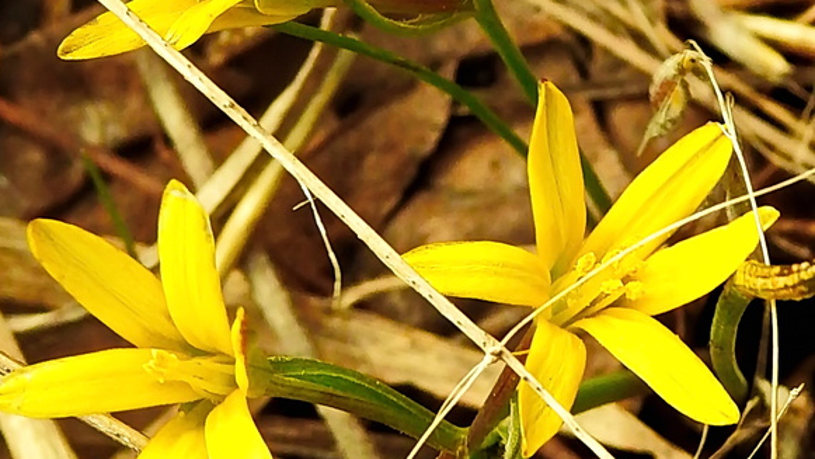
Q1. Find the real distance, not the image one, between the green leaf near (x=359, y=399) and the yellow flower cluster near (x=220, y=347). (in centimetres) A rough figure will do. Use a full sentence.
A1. Measured in 3D, the distance from the green leaf near (x=359, y=399) to the yellow flower cluster near (x=220, y=347) is 1cm.

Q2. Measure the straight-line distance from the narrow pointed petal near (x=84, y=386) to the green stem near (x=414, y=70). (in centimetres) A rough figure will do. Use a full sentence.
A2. The narrow pointed petal near (x=84, y=386) and the green stem near (x=414, y=70) are 4cm apart.

